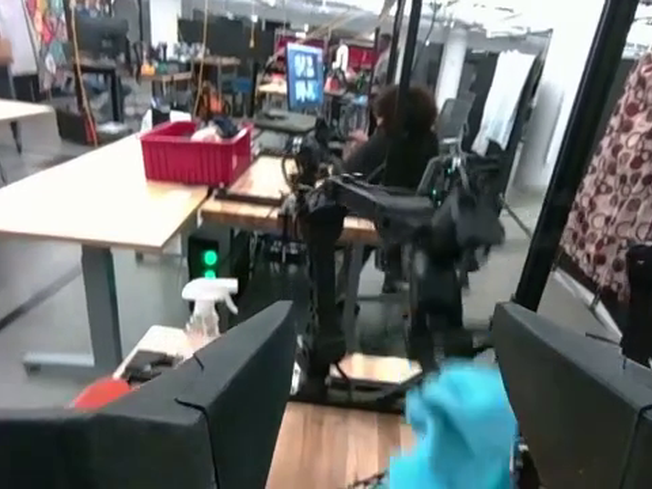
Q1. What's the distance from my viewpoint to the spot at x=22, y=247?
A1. 3.16 meters

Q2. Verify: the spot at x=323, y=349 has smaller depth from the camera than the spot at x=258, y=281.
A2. Yes

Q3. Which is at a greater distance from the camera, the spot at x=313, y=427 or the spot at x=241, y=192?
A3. The spot at x=241, y=192

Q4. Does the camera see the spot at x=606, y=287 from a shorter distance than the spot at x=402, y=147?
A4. No

